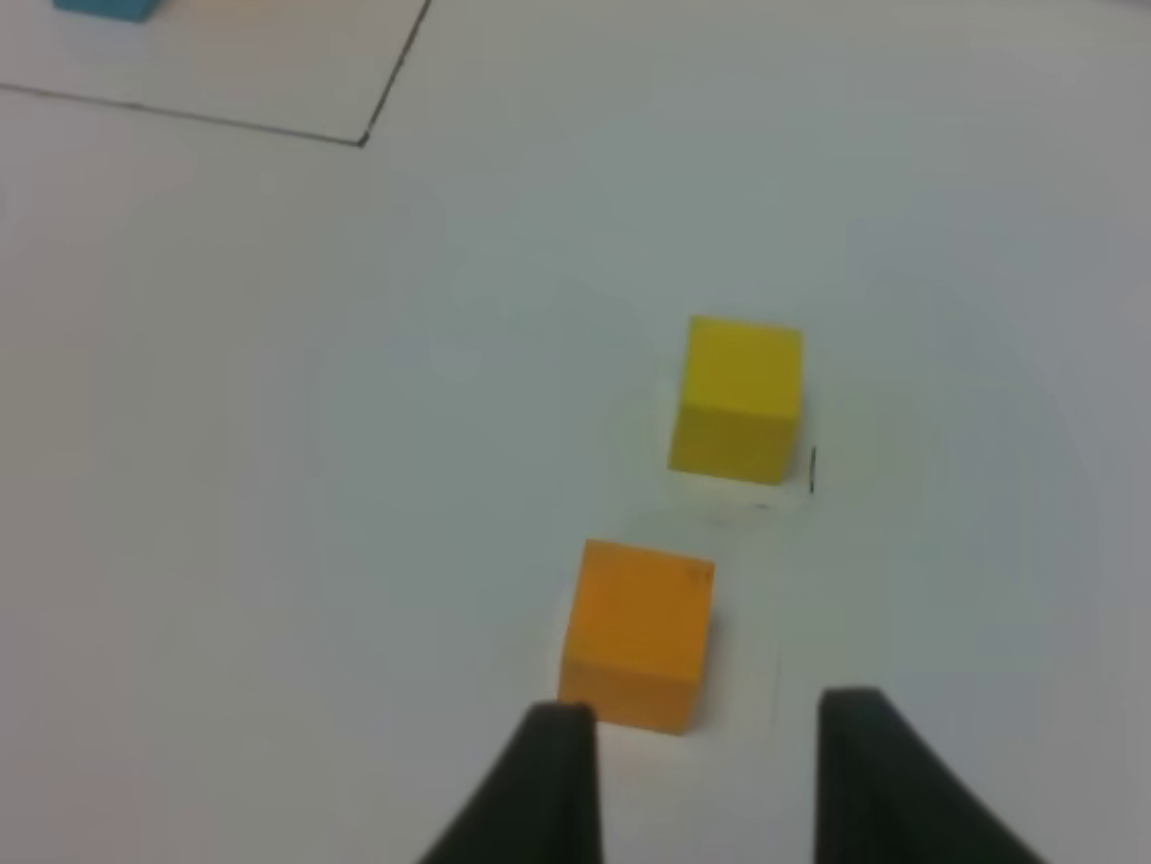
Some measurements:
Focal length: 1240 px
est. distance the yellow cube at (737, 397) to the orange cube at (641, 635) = 0.096 meters
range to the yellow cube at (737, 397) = 0.411 meters
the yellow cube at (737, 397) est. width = 0.041 meters
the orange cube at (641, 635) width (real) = 0.040 meters
